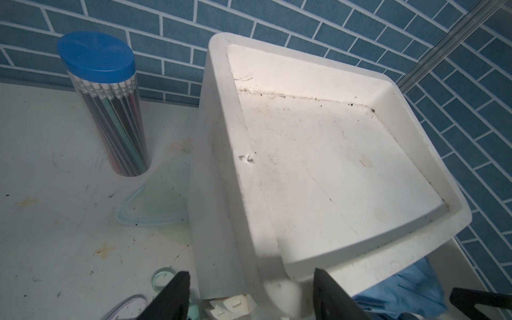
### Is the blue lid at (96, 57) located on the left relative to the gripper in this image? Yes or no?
yes

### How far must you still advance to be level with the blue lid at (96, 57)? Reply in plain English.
About 6.4 inches.

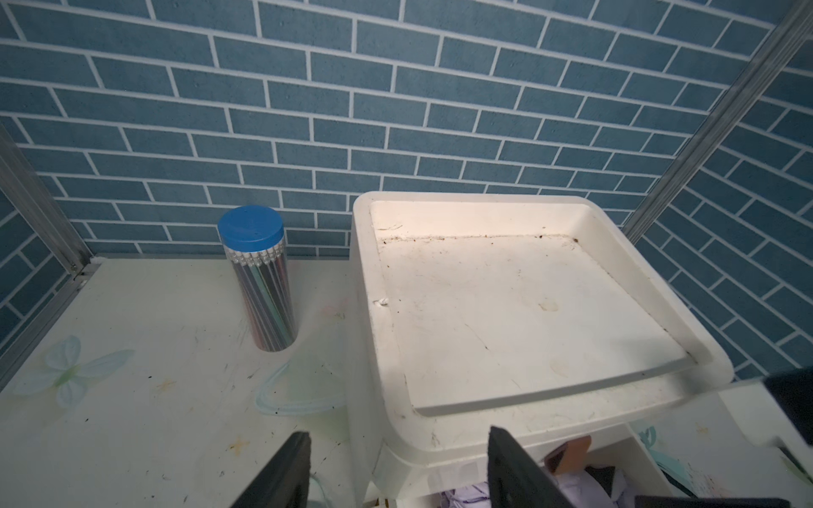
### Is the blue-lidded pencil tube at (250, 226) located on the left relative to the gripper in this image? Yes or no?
yes

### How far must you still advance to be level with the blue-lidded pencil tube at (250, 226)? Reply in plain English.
About 9.6 inches.

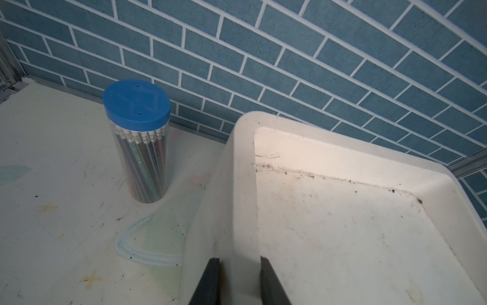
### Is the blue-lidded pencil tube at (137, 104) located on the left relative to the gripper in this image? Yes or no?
yes

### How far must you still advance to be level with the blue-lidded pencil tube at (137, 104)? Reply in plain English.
About 5.3 inches.

